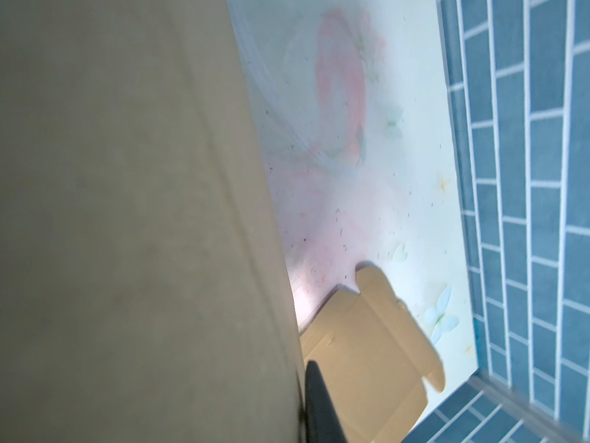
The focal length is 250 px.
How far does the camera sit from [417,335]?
0.47m

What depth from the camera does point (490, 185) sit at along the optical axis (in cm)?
44.0

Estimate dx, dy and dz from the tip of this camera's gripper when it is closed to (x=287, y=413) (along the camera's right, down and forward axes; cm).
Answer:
(-0.1, 0.0, -1.8)

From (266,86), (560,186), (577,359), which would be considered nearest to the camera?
(266,86)

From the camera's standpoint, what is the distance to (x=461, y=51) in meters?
0.41

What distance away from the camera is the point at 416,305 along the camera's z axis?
469 millimetres

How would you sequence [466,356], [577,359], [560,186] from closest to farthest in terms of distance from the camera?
[560,186] < [577,359] < [466,356]

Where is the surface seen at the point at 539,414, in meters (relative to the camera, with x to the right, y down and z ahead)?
(0.524, 0.386, 0.517)

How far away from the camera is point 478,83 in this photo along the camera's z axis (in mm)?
400

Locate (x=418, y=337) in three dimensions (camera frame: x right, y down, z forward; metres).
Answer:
(0.239, 0.211, 0.476)

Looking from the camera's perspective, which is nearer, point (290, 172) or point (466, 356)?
point (290, 172)

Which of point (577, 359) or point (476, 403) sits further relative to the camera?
point (476, 403)

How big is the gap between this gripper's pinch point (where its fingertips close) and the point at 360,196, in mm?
316

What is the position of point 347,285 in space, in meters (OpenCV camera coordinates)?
(0.083, 0.096, 0.396)

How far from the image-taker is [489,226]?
0.47 metres

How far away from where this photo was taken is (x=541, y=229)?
39.4cm

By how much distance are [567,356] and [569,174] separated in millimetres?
315

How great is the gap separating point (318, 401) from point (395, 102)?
1.310 feet

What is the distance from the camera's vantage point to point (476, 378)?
62.1cm

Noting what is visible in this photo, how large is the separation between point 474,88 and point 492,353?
1.799ft

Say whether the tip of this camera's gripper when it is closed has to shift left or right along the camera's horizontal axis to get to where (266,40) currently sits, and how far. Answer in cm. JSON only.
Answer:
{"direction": "left", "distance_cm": 3.1}

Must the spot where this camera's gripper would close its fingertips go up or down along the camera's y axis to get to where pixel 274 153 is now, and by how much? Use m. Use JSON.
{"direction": "up", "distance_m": 0.133}

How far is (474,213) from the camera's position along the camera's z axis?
1.597ft

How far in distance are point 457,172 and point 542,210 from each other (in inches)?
5.11

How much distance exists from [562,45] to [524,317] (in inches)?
16.68

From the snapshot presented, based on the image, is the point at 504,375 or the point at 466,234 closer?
the point at 466,234

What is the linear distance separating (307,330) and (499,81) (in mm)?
447
